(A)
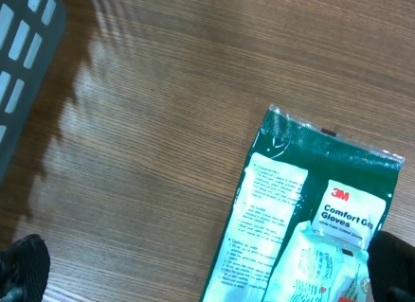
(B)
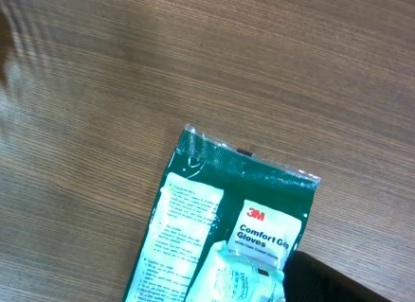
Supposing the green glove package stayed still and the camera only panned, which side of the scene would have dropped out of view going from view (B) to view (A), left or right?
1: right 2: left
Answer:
1: right
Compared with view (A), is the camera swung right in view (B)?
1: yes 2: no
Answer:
1: yes
